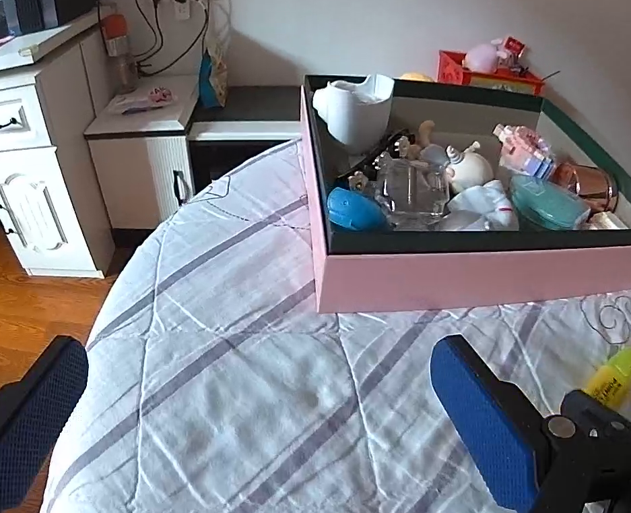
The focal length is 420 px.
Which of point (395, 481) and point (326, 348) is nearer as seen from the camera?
point (395, 481)

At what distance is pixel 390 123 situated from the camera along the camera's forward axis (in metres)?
0.406

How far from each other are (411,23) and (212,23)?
25.91 inches

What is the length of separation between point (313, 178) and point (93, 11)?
1.146m

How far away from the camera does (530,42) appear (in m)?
1.251

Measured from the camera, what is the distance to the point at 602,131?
151.3cm

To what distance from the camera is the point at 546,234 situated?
22.0 cm

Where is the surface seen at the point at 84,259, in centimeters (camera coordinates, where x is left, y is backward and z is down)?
(68.1, -109.9, 2.1)

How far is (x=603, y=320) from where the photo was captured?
0.242 metres

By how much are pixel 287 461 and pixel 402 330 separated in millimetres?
101

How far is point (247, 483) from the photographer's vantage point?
0.534 ft

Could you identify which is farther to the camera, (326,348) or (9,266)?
(9,266)

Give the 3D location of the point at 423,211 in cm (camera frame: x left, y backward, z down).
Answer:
(-6.9, -25.9, -2.8)

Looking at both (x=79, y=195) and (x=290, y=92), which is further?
(x=290, y=92)

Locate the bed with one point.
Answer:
[265, 449]

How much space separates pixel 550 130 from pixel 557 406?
1.051 feet

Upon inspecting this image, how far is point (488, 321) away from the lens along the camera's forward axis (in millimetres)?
242

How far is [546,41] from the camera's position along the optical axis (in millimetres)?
1245
